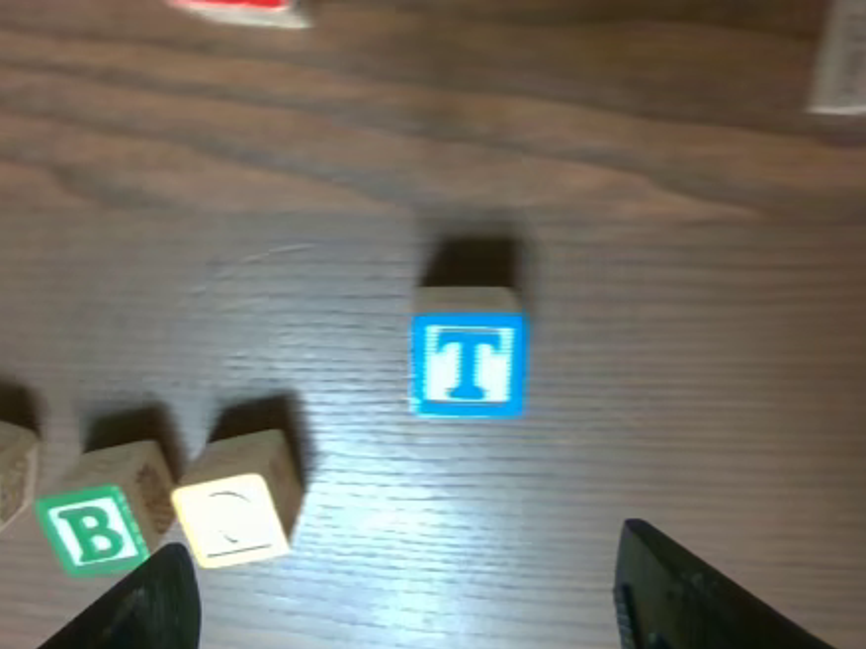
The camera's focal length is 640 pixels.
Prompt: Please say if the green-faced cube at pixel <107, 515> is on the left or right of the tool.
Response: left

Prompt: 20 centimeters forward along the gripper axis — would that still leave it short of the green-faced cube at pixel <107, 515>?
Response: no

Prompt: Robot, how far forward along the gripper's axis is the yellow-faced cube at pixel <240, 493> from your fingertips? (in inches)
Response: roughly 3.3 inches

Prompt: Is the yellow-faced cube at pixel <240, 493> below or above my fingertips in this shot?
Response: above

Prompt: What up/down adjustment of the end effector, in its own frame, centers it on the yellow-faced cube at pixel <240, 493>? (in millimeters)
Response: 47 millimeters down

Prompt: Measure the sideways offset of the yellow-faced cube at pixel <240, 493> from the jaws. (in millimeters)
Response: 45 millimeters to the left

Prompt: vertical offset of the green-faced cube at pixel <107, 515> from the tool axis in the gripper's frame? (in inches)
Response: 2.2 inches down

